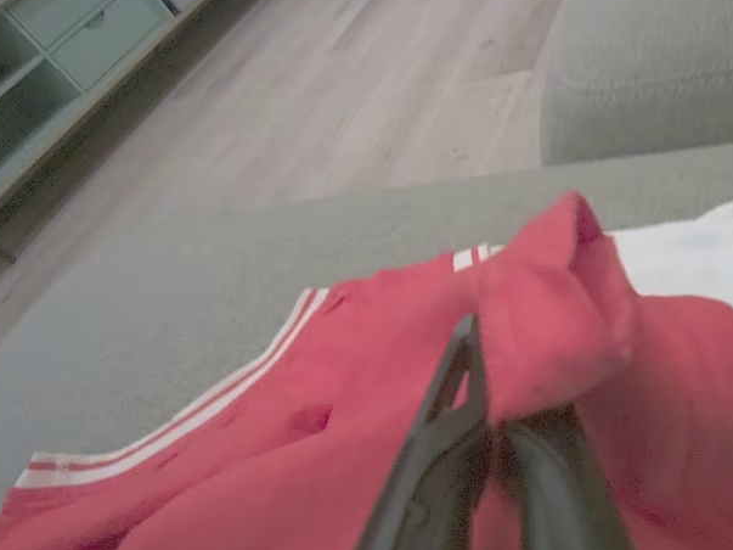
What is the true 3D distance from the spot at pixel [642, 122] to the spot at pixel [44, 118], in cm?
206.7 centimetres.
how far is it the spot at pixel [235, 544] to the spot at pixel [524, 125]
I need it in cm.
95.3 centimetres.
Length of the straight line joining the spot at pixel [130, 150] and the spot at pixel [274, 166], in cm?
84.4 centimetres.
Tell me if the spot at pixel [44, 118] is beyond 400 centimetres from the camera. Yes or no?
No.
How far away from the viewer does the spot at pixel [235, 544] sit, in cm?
17.6 centimetres.
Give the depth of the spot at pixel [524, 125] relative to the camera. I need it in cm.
101.3 centimetres.
